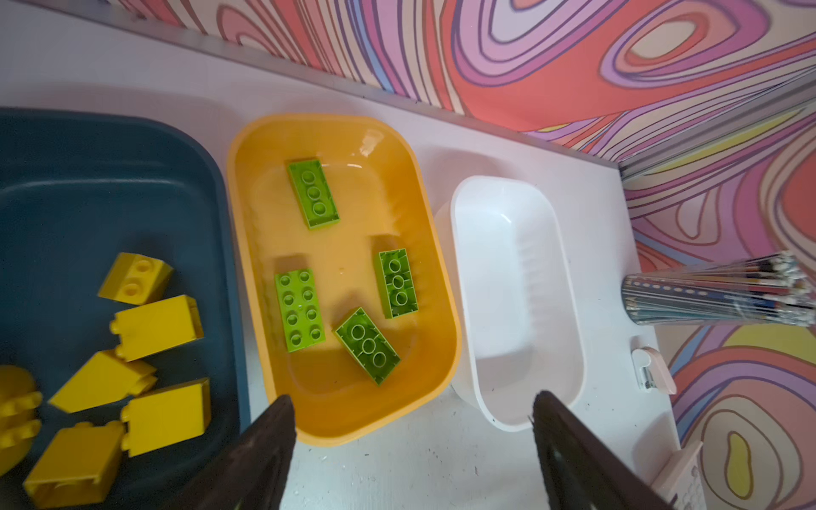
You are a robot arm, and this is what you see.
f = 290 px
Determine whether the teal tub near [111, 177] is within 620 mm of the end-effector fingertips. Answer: Yes.
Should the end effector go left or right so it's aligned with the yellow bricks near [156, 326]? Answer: Left.
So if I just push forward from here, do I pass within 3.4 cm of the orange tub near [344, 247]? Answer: No.
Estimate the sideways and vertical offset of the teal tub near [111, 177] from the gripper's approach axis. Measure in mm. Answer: Left: 232 mm / up: 36 mm.
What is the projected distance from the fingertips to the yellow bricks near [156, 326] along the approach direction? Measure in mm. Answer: ~95 mm.
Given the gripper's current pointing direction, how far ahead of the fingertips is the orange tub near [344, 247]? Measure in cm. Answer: ~20.8 cm.
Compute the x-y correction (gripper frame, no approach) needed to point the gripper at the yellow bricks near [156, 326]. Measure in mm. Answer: Left: 174 mm / down: 44 mm.
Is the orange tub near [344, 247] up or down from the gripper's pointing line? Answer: Down.
